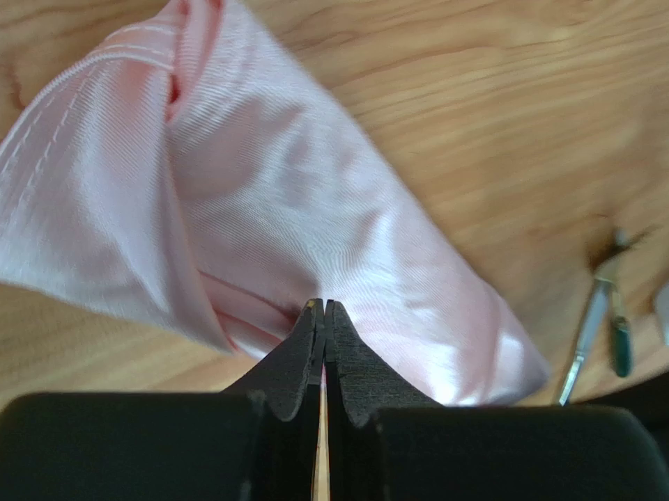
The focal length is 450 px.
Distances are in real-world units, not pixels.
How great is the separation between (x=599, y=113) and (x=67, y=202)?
0.700 ft

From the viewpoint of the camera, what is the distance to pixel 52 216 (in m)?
0.110

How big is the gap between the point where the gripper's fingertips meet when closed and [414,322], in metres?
0.056

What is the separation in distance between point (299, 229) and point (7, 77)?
0.083 m

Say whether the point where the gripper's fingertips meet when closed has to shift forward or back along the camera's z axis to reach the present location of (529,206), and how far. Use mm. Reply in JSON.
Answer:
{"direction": "forward", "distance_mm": 60}

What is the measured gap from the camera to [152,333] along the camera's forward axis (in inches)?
5.59

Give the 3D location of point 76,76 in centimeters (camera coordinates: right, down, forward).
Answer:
(-5.8, -3.9, 10.1)

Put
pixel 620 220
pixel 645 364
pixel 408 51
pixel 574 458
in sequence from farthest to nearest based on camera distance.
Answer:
pixel 645 364
pixel 620 220
pixel 408 51
pixel 574 458

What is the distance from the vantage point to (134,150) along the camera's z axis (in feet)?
0.369

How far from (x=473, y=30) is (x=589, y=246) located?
0.158 m

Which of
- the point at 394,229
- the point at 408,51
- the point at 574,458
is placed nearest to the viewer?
the point at 574,458

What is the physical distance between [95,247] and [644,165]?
266 millimetres

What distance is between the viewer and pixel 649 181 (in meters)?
0.256

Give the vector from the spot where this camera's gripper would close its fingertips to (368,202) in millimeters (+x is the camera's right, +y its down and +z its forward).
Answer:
(15, -37, 4)

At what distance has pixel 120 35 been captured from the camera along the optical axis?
0.334 ft

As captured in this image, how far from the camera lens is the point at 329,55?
130 millimetres

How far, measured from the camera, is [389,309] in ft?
0.590

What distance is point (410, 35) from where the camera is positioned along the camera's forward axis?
5.50 inches

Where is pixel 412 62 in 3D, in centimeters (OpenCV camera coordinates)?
(2.5, -6.0, 14.4)

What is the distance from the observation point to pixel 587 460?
31mm

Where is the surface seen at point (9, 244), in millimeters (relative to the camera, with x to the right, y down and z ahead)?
(-80, -1, 109)

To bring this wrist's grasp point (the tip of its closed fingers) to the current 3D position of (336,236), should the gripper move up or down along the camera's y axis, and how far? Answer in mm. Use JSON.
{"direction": "up", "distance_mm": 25}

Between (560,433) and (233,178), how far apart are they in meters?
0.112

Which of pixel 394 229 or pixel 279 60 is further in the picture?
pixel 394 229

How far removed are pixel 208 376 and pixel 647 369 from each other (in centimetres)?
41.8

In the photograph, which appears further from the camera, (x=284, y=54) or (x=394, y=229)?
(x=394, y=229)

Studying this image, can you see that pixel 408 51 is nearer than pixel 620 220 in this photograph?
Yes
